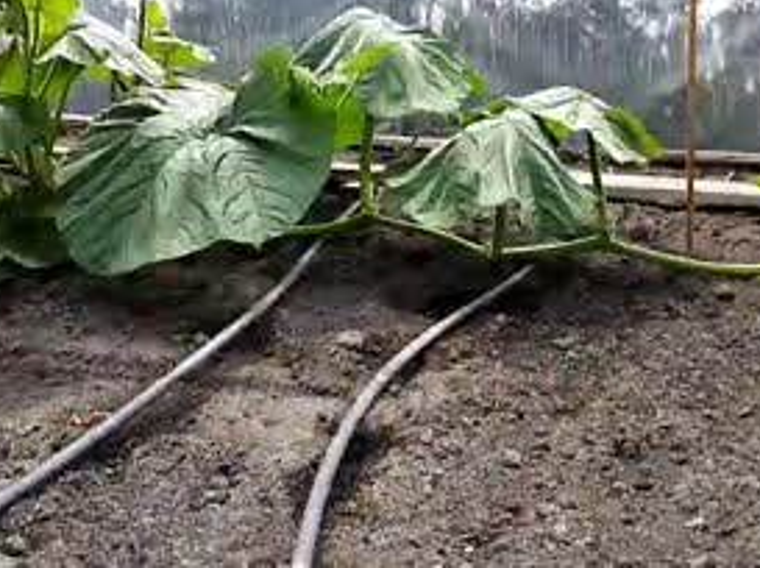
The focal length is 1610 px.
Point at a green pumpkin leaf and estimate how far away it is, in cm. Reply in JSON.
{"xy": [193, 171], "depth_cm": 235.7}
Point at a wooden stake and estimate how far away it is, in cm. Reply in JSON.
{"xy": [691, 79], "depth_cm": 250.5}
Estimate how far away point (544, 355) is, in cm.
230.2
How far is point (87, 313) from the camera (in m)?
2.45
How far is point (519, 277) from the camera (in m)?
2.51
